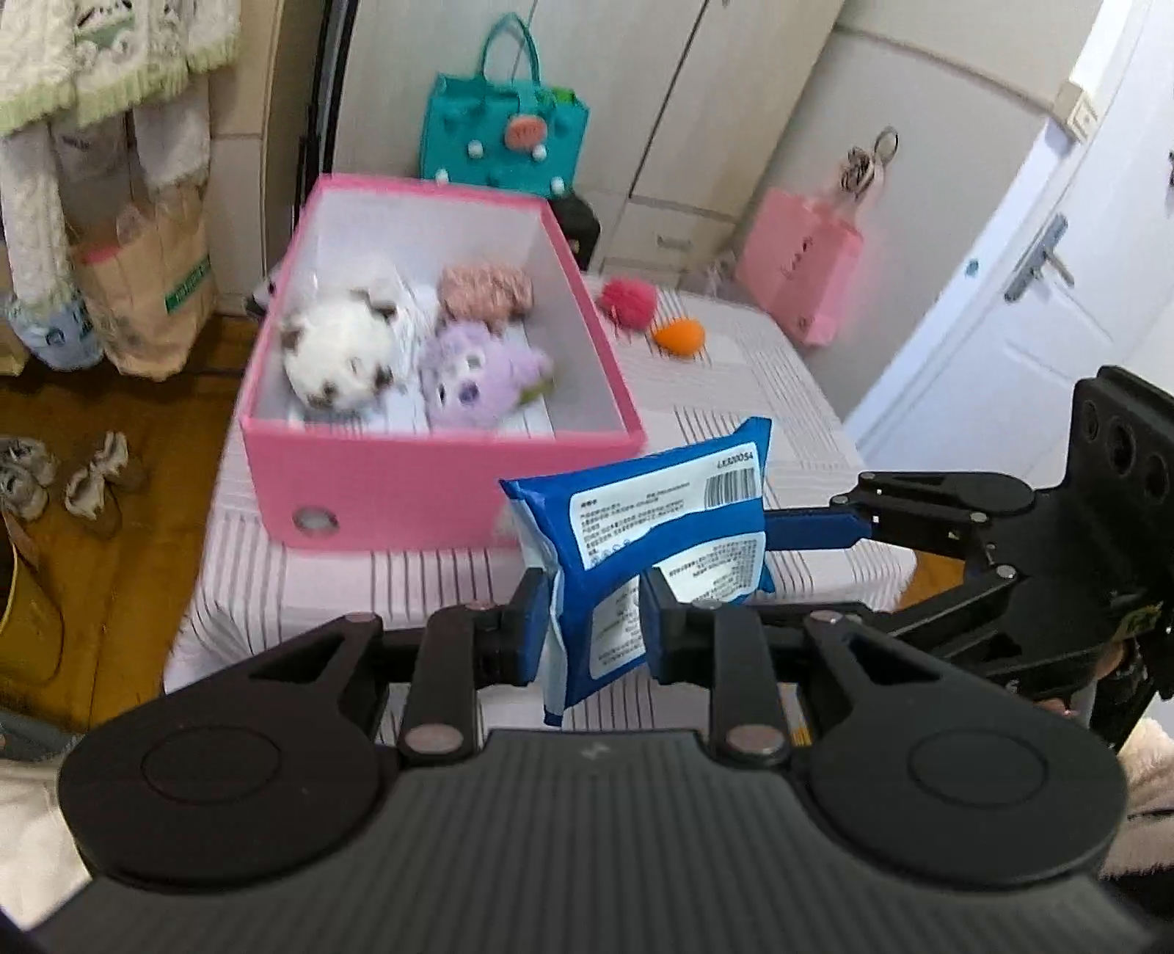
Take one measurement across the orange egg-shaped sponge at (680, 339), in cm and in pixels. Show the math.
True size ≈ 4.8 cm
Edges: (662, 348), (703, 328)
Size in pixels = √((703 - 662)² + (348 - 328)²) = 46 px
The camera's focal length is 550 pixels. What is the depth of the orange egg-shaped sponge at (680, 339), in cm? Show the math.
Distance from the camera = focal length · true size / size in pixels = 550 · 4.8 / 46 = 57.4 cm
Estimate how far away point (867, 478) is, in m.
0.234
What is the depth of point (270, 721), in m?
0.056
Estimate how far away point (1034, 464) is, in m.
1.363
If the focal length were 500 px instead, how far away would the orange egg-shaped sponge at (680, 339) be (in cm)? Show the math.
Distance from the camera = focal length · true size / size in pixels = 500 · 4.8 / 46 = 52.2 cm
